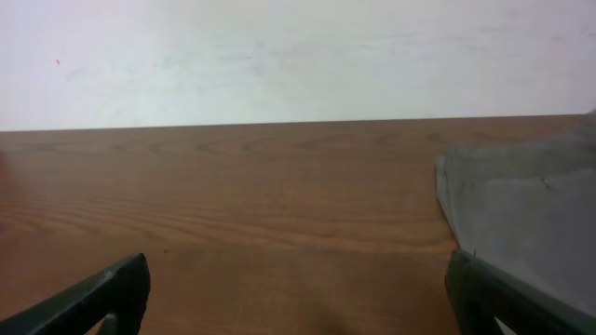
Exercise: find the lateral displacement from the fingertips to the grey garment seen at column 516, row 190. Answer in cm.
right: 26.5 centimeters

How much distance separates the camera from the grey garment seen at column 516, row 190 in cm?
36.1 centimeters

